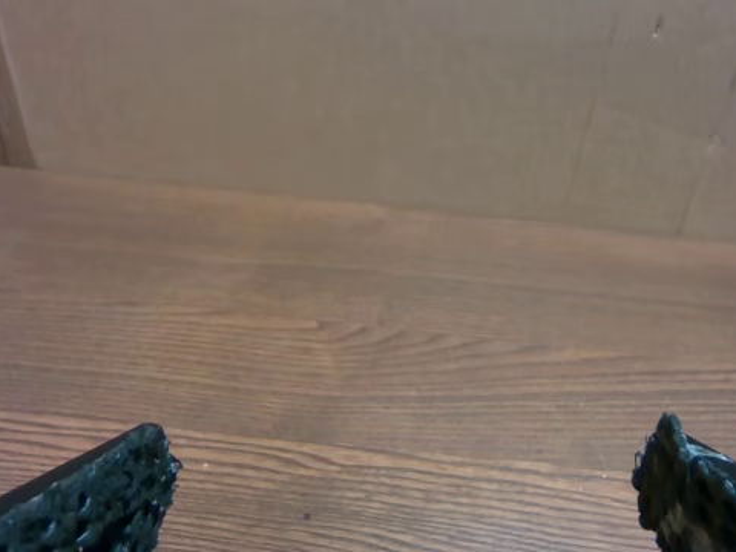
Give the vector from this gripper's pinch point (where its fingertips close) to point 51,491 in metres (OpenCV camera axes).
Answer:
(-0.051, -0.005, -0.024)

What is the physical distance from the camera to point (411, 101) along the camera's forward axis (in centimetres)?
56.0

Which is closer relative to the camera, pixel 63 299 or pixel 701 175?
pixel 63 299

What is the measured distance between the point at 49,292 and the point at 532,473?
0.405 m

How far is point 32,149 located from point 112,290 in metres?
0.339

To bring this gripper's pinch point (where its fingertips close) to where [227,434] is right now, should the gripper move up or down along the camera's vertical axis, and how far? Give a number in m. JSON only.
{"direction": "down", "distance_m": 0.062}

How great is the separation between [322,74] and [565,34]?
0.264 m

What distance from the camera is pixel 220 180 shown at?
2.097 feet

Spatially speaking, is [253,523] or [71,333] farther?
[71,333]

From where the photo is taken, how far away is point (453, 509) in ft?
0.871

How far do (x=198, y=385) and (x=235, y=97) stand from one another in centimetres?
37.1

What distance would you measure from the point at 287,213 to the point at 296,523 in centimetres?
39.2

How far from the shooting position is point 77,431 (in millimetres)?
308

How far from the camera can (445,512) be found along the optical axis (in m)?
0.264

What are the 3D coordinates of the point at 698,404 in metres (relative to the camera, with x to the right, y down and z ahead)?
(0.238, 0.093, 0.336)

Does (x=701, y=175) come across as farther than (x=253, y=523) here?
Yes

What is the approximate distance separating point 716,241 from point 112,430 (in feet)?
2.134

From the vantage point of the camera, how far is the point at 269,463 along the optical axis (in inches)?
11.44

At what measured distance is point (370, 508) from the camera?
0.267m

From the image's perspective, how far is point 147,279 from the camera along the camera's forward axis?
45.9 centimetres

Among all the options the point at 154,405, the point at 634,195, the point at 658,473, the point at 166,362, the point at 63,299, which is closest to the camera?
the point at 658,473

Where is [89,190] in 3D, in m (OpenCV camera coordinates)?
(-0.330, -0.102, 0.626)

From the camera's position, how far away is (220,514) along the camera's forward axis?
26.3cm

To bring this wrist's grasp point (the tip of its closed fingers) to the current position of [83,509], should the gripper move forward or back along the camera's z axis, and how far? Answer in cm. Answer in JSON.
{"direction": "back", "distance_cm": 1.9}

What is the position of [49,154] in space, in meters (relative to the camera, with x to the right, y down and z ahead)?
(-0.394, -0.152, 0.657)

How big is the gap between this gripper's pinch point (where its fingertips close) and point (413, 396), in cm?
25.0

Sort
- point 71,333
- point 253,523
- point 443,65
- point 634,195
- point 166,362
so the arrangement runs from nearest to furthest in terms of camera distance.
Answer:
point 253,523 → point 166,362 → point 71,333 → point 443,65 → point 634,195
